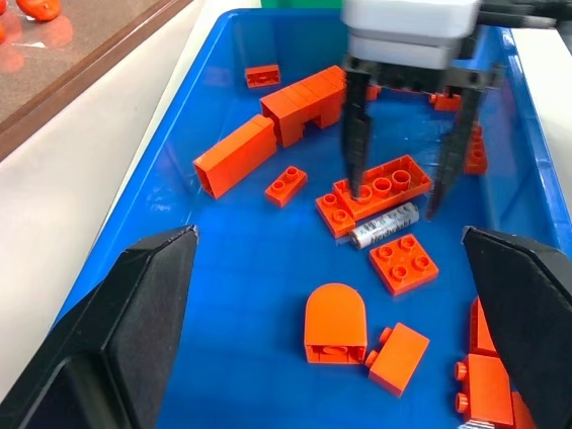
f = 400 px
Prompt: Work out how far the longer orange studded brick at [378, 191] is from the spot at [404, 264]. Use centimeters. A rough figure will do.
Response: approx. 5 centimeters

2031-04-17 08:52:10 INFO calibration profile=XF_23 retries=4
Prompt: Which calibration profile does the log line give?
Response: XF_23

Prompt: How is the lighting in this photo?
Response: The scene is brightly and fairly evenly lit, with some shiny reflections on the plastic.

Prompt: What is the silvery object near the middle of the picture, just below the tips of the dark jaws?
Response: It is a small silver cylinder with dark printing on it, which looks like a battery or a fuse.

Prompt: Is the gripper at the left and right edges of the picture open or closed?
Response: Open

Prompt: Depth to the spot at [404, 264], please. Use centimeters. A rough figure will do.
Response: approx. 22 centimeters

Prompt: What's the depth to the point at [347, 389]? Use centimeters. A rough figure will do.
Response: approx. 19 centimeters

